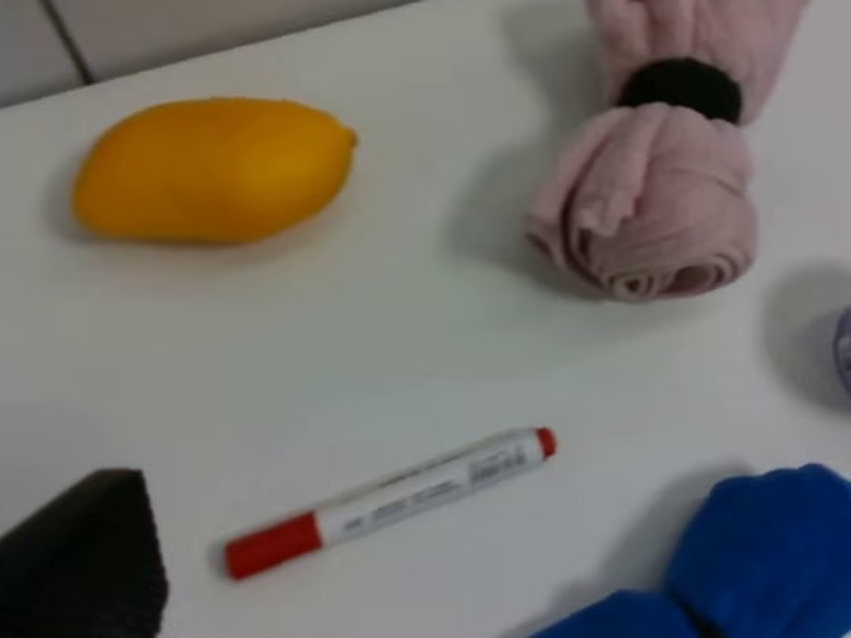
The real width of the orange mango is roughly 6 centimetres.
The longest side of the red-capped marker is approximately 13 centimetres.
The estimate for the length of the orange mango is 11 centimetres.
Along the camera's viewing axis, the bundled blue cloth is 33 centimetres out.
